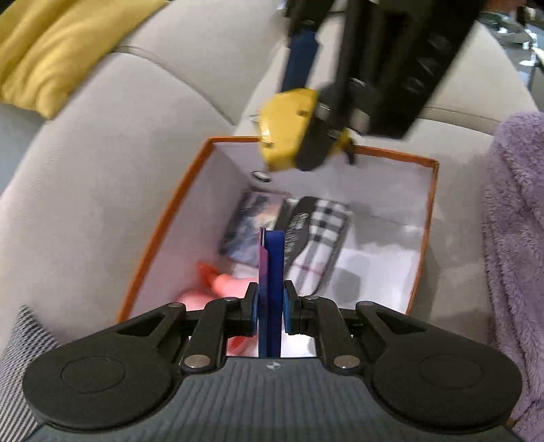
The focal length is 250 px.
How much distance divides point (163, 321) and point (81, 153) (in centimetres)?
38.9

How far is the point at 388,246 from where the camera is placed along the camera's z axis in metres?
0.273

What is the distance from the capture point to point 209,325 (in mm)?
78

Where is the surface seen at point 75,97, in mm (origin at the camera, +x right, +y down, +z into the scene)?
(-340, -222, 294)

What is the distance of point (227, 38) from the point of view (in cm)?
45.0

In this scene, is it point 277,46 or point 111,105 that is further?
point 277,46

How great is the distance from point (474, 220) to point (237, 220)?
310 mm

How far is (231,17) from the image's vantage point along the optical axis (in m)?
0.449

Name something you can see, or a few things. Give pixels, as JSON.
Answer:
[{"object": "open box", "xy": [428, 203]}, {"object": "purple fleecy blanket", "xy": [516, 221]}]

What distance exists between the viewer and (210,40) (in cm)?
42.7

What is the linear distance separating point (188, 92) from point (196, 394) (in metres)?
0.488

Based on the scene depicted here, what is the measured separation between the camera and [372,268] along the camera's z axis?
0.893 feet

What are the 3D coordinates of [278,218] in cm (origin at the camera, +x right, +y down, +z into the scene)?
(0.8, -0.9, 31.0)

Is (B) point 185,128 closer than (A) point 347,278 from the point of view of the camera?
No

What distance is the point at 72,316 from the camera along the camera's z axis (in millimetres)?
291

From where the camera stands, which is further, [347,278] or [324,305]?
[347,278]

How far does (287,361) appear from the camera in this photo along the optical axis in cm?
6.1

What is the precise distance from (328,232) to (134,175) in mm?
318
